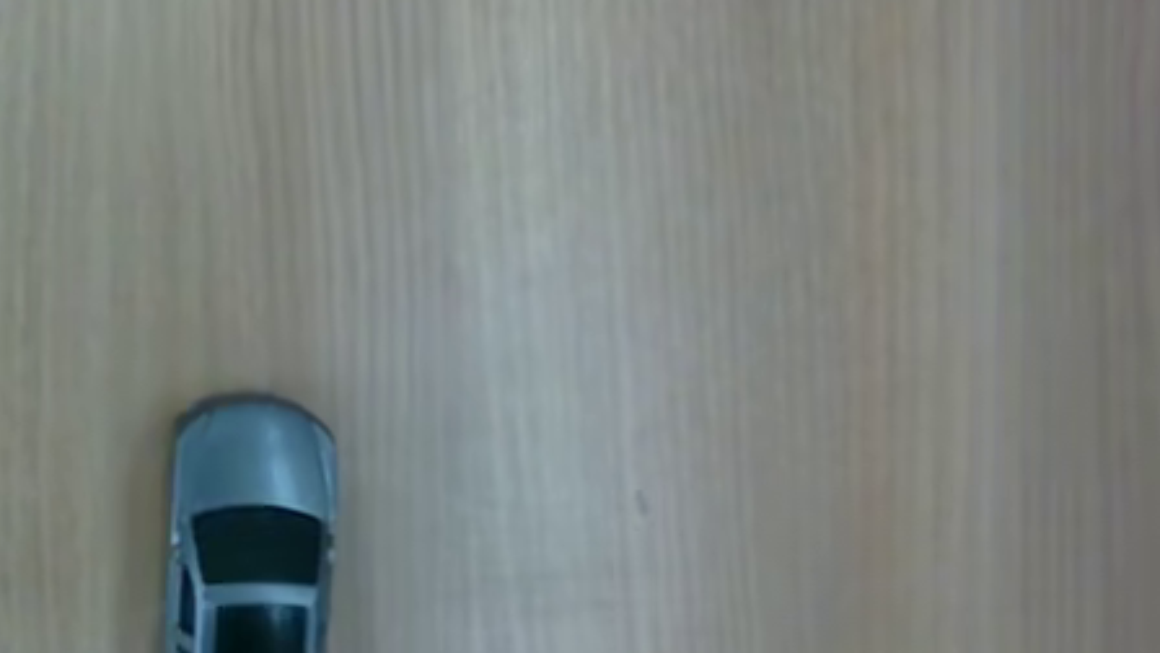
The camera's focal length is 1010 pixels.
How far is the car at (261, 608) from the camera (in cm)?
15.1
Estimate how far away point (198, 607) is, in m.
0.147
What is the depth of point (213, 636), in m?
0.147
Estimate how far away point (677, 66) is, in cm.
18.9
